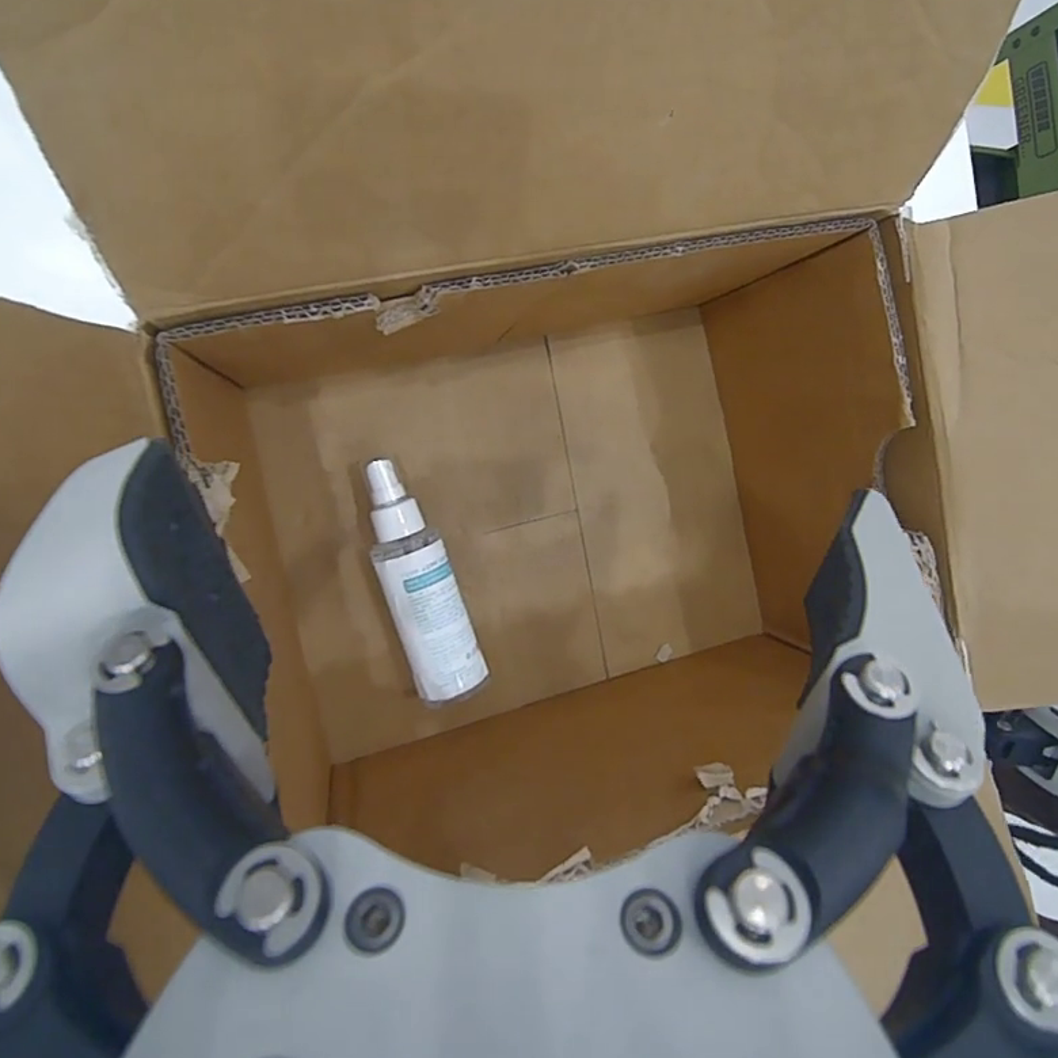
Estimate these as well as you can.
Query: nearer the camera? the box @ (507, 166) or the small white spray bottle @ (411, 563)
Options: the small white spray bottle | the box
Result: the box
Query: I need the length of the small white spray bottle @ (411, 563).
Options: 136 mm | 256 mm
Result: 136 mm
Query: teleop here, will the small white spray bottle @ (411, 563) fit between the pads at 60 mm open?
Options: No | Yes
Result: Yes
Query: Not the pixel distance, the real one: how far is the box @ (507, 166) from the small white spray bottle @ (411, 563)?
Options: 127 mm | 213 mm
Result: 213 mm
